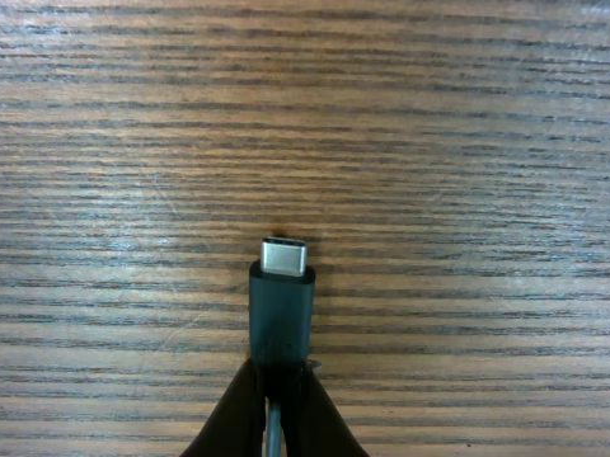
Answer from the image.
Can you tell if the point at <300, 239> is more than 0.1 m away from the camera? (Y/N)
N

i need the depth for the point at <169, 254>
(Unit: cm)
7.8 cm

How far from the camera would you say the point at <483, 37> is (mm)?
62 mm

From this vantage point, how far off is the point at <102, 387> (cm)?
9.6 cm

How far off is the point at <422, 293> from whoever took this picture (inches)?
3.4 in

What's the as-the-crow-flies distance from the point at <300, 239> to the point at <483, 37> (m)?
0.043 m

